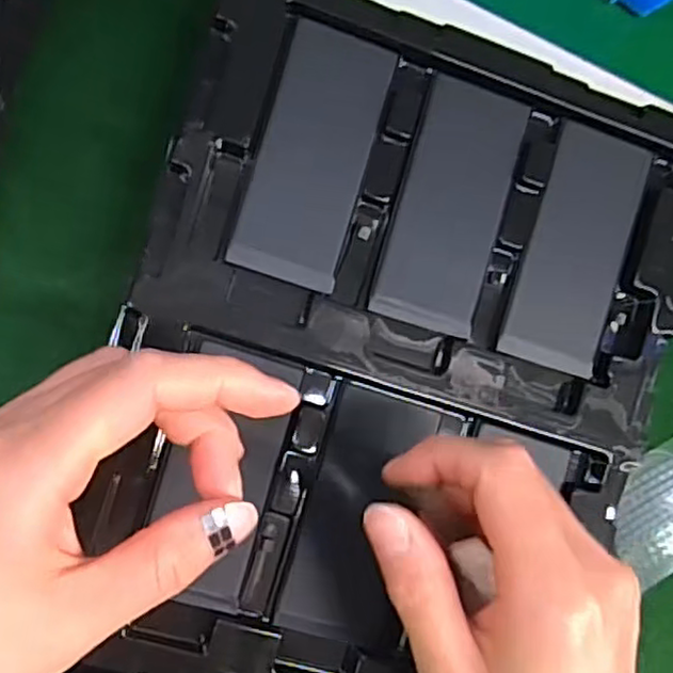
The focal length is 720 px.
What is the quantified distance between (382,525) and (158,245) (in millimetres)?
132

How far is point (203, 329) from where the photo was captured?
0.906 ft

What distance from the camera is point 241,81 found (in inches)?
11.02

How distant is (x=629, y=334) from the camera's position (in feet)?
1.032

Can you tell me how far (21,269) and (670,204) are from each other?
274 millimetres

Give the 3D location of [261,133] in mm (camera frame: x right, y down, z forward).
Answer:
(-29, -77, 283)

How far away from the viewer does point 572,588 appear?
203 mm

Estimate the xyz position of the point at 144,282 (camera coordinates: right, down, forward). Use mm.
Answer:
(-72, -20, 269)

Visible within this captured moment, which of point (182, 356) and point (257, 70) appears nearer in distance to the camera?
point (182, 356)

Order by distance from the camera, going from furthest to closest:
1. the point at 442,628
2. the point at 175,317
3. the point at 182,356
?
the point at 175,317
the point at 442,628
the point at 182,356

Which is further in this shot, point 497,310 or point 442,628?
point 497,310

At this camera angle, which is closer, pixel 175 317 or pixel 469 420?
pixel 175 317

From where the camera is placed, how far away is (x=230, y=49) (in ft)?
0.919

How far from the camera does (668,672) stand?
1.205ft

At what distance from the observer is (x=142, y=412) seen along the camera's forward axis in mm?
183

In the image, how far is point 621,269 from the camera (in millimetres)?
316

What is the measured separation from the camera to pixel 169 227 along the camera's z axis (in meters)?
0.272

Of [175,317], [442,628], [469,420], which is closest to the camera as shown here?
[442,628]

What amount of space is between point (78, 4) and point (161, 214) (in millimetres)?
110

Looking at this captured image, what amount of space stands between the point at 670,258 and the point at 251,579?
0.218m

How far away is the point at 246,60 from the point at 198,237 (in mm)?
69

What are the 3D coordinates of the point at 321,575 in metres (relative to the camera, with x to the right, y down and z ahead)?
(-0.006, 0.095, 0.283)

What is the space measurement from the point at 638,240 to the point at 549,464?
0.100m
